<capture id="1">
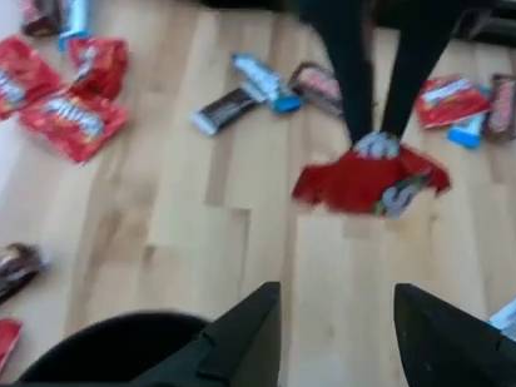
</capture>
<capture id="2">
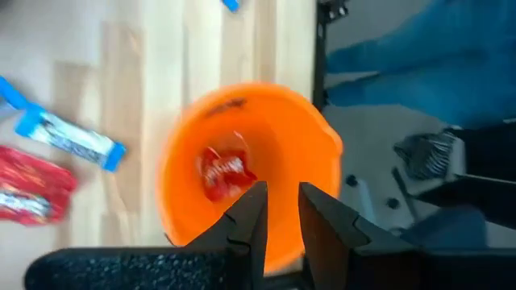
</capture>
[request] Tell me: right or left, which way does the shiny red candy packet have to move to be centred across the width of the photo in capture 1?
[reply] left
